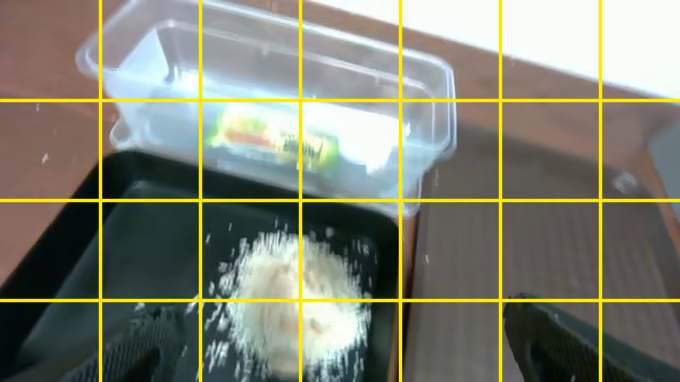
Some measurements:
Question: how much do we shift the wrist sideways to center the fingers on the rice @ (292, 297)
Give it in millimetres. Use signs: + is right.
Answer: -41

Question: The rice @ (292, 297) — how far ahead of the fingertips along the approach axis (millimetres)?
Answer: 150

